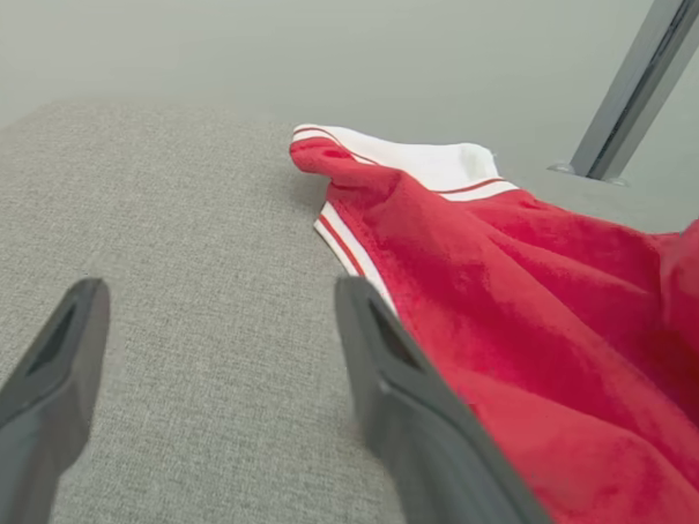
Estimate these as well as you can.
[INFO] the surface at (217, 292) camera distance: 0.26 m
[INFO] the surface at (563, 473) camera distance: 0.20 m
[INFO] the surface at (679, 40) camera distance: 0.72 m
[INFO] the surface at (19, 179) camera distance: 0.32 m
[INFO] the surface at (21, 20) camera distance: 0.73 m
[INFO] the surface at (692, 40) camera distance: 0.71 m
